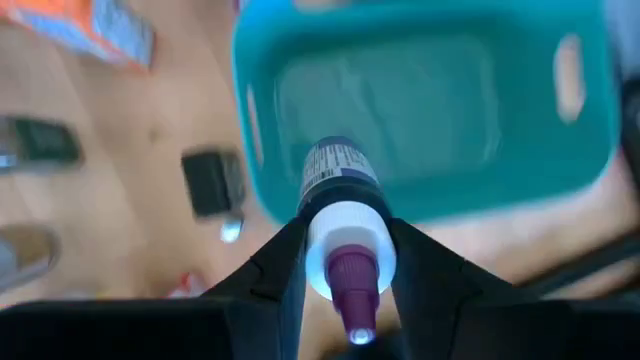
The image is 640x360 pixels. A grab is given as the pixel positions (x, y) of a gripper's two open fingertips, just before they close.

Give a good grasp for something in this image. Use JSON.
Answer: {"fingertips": [[215, 221], [218, 142]]}

